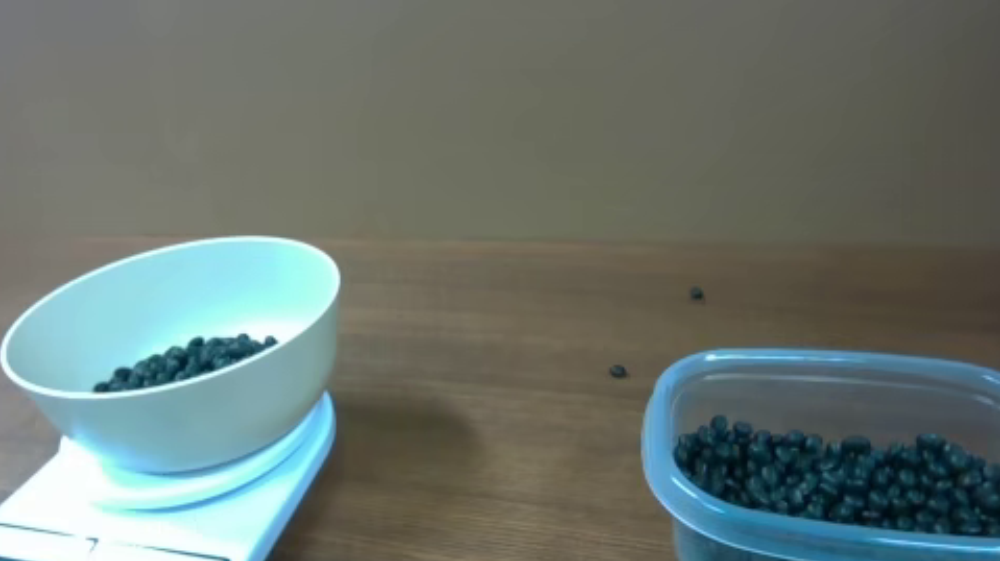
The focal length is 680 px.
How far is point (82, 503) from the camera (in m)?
0.343
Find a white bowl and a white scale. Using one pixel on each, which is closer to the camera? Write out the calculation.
White bowl: at (230, 284), depth ≈ 41.9 cm
White scale: at (180, 530), depth ≈ 32.3 cm
Compare the depths: 32.3 < 41.9
Closer: white scale
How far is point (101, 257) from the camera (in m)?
0.686
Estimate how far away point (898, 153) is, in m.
0.511
